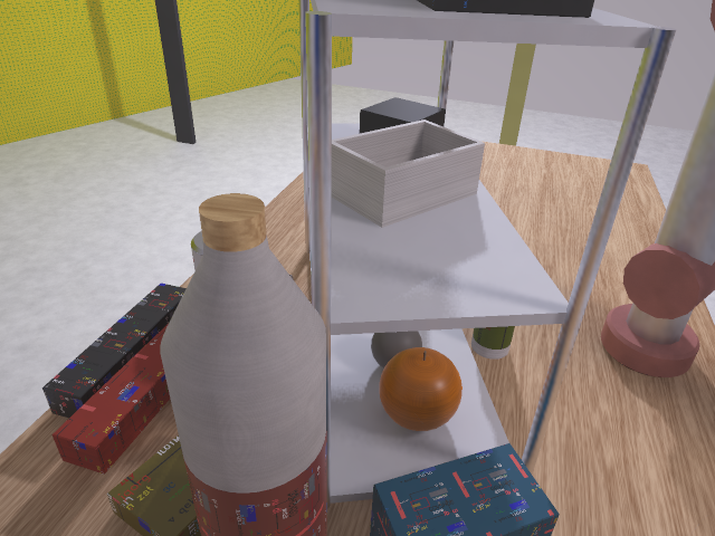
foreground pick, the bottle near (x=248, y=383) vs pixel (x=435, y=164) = bottle near (x=248, y=383)
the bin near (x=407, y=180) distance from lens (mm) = 470
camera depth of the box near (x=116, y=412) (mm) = 504
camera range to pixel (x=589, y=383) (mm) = 598
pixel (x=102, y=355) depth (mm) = 567
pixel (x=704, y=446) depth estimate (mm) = 526
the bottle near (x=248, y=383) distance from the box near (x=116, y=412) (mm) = 304
